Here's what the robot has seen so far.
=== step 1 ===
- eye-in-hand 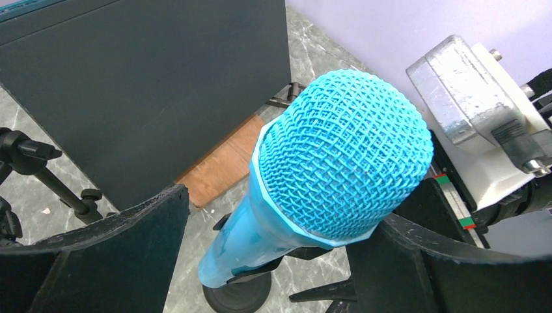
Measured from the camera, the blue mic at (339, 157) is 7.0 cm away.
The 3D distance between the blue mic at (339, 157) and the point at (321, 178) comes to 0.7 cm.
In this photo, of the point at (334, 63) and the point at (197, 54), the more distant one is the point at (334, 63).
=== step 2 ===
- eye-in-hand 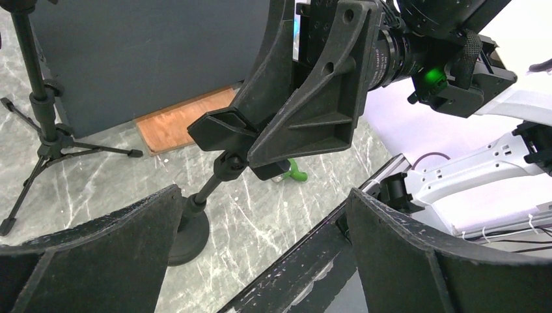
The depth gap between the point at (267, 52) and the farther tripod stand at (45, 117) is 8.9 cm.
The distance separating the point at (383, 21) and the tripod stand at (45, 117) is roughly 35.9 cm.
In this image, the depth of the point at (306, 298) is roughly 50.2 cm.
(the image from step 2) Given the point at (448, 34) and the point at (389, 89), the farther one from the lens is the point at (389, 89).
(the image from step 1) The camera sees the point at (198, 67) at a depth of 42.9 cm.
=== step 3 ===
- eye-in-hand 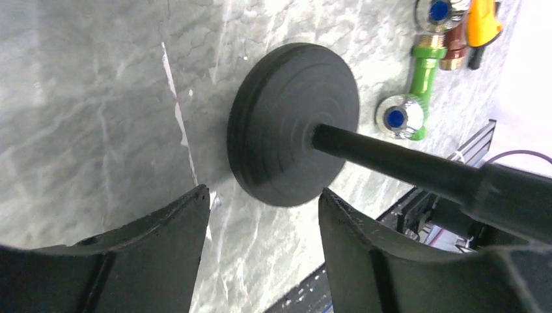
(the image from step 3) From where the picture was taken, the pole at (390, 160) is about 14.2 cm away.
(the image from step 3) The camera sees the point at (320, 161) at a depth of 19.6 cm.
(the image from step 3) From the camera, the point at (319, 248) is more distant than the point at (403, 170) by 13.1 cm.
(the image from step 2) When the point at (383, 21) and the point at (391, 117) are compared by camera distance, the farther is the point at (391, 117).
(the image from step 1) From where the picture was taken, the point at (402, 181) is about 7.0 cm away.
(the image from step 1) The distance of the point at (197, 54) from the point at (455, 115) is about 38.7 cm.
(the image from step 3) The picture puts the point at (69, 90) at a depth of 10.7 cm.
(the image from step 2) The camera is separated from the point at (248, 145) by 20.4 cm.
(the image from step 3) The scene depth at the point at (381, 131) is 27.7 cm.
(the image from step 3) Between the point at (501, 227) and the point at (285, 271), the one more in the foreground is the point at (501, 227).
